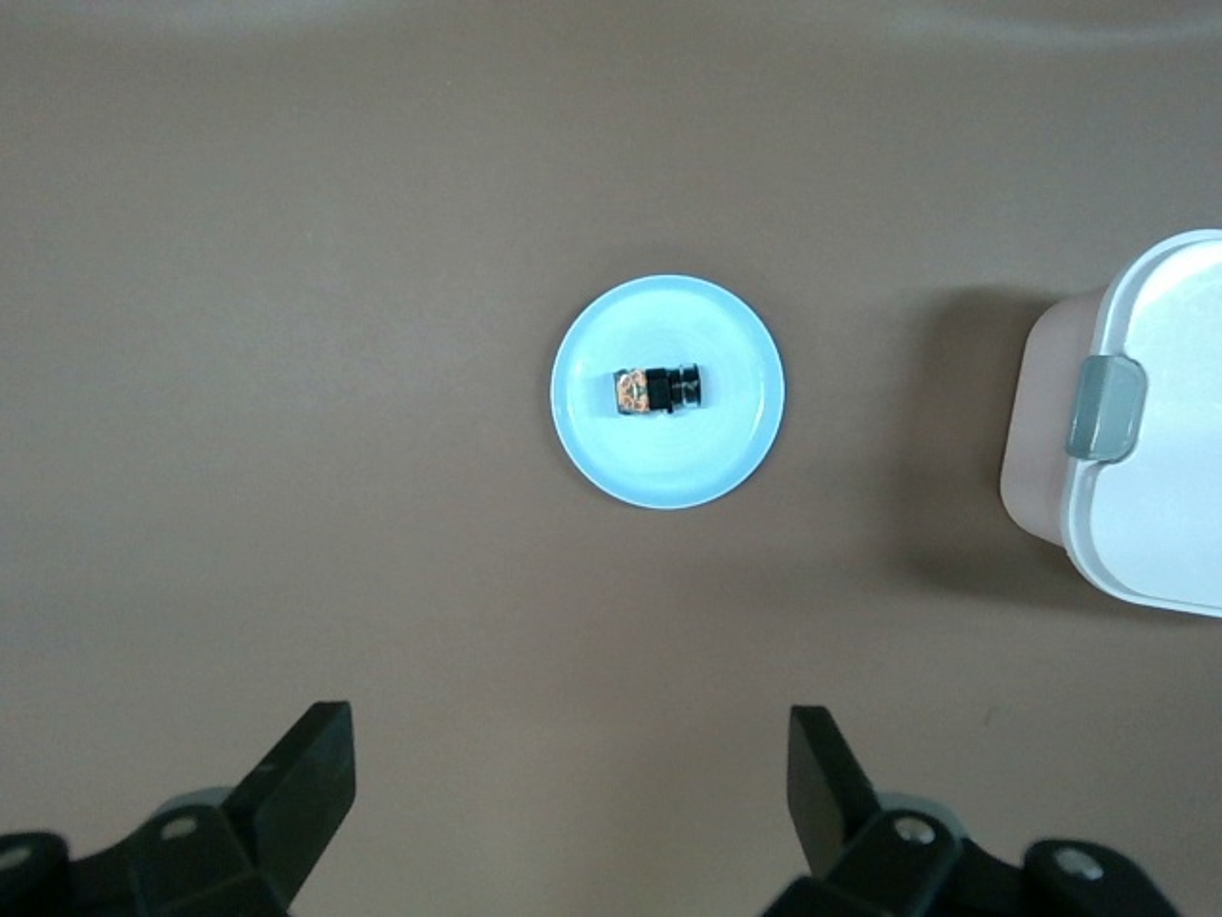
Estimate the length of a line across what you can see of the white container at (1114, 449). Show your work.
True span ≈ 19.5 cm
Opposite edges: (1111, 285), (1111, 593)
Span in pixels = 593 - 285 = 308 px
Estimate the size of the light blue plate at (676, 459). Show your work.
True span ≈ 18.7 cm
Opposite edges: (668, 276), (668, 509)
Span in pixels = 509 - 276 = 233 px
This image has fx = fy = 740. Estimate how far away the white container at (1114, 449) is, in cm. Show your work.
Distance = focal length * true span / span in pixels = 740 * 19.5 / 308 = 46.9 cm
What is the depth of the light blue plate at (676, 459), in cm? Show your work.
Distance = focal length * true span / span in pixels = 740 * 18.7 / 233 = 59.4 cm
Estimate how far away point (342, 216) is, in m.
0.60
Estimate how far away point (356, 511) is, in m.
0.62
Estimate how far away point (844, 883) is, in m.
0.09
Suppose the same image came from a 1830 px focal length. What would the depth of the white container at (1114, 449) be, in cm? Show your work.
Distance = focal length * true span / span in pixels = 1830 * 19.5 / 308 = 115.9 cm
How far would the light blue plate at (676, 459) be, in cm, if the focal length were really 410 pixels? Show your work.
Distance = focal length * true span / span in pixels = 410 * 18.7 / 233 = 32.9 cm
